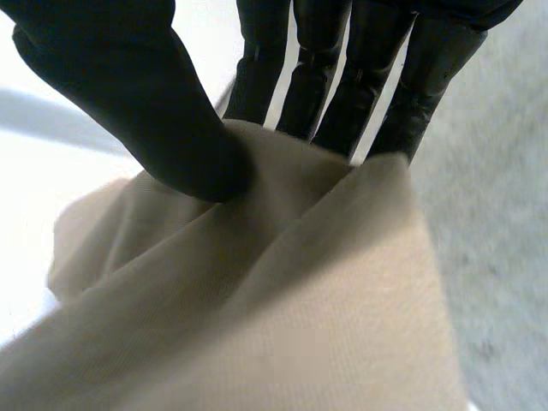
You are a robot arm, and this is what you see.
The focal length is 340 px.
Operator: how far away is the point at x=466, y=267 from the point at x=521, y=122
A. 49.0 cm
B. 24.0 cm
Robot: B
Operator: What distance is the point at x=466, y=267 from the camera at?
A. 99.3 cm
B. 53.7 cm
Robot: B
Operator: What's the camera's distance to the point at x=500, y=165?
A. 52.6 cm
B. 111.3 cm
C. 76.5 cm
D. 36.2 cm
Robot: A
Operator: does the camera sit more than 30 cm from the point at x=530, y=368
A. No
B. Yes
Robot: B
